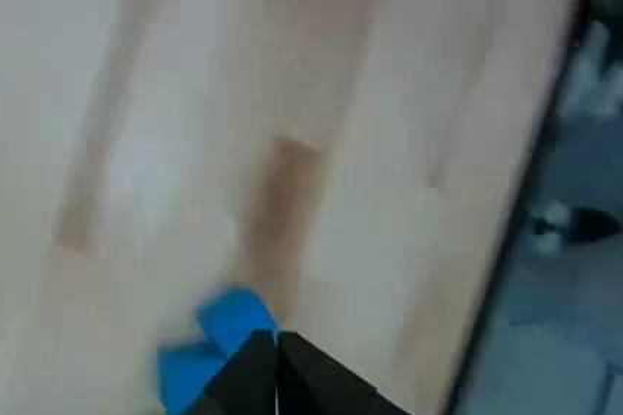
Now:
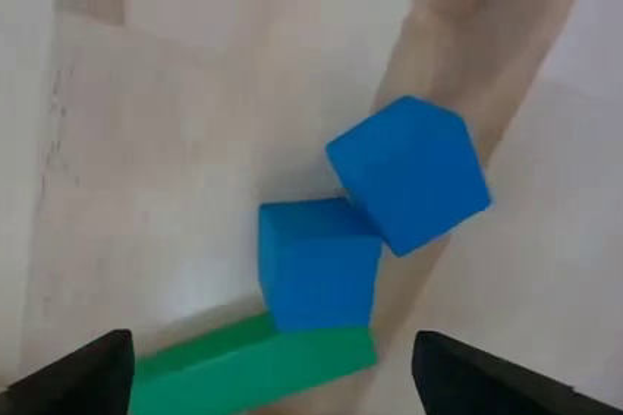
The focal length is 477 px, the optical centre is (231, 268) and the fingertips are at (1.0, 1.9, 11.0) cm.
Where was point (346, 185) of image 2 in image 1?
[209, 336]
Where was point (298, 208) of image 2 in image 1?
[182, 352]
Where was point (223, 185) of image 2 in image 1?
[135, 339]
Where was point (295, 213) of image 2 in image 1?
[180, 354]
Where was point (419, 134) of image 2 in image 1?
[243, 308]
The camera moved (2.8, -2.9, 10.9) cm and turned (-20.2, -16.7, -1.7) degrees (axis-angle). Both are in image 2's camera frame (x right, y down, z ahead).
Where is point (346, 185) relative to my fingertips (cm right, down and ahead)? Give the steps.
In image 1: (209, 336)
Lens distortion: small, but the shift is too small to rely on once the turn is undone
Estimated depth ≈ 13.8 cm
Right of the camera = (x − centre x) × depth ÷ focal length = (346 − 231) × 13.8 ÷ 477 = 3.3 cm
Down from the camera = (y − centre y) × depth ÷ focal length = (185 − 268) × 13.8 ÷ 477 = -2.4 cm
From the fingertips = (right, down, depth) − fingertips = (3.3, -2.4, 13.8) − (1.0, 1.9, 11.0) = (2.3, -4.3, 2.8) cm
Between the fingers? no
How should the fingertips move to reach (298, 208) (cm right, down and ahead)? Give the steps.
In image 1: (182, 352)
Lens distortion: small
Corrected for the turn = (182, 352) rotated by (20.2, 16.7, 1.7) degrees = (324, 181)
Disparity in y = 181 − 208 = -27 px
Pixels from centre = 181 − 268 = -87 px
Depth = (focal length × move down − pixels from centre × move ahead) ÷ disparity = (477 × (-2.9) − (-87) × 10.9) ÷ (-27) = (-1383.3 − (-948.3)) ÷ (-27) = -435 ÷ (-27) = 16.1 cm
Right of the camera = (x − centre x) × depth ÷ focal length = (298 − 231) × 16.1 ÷ 477 = 2.3 cm
Down from the camera = (y − centre y) × depth ÷ focal length = (208 − 268) × 16.1 ÷ 477 = -2.0 cm
From the fingertips = (right, down, depth) − fingertips = (2.3, -2.0, 16.1) − (1.0, 1.9, 11.0) = (1.3, -3.9, 5.1) cm
Between the fingers? no
